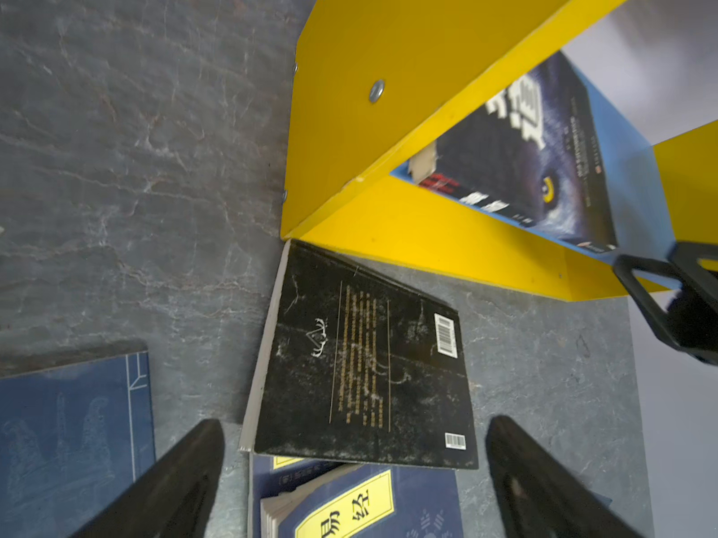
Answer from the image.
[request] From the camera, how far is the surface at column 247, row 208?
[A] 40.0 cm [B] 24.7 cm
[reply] [B] 24.7 cm
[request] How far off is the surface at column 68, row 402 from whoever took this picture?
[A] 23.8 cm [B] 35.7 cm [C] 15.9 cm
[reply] [C] 15.9 cm
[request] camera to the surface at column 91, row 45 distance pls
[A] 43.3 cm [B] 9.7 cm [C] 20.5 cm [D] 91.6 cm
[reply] [C] 20.5 cm
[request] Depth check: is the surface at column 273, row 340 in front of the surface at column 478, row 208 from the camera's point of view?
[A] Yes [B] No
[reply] [B] No
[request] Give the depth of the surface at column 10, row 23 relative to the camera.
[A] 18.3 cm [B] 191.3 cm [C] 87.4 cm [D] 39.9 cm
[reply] [A] 18.3 cm
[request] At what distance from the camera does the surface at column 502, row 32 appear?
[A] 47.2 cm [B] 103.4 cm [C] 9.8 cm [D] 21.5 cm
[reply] [C] 9.8 cm
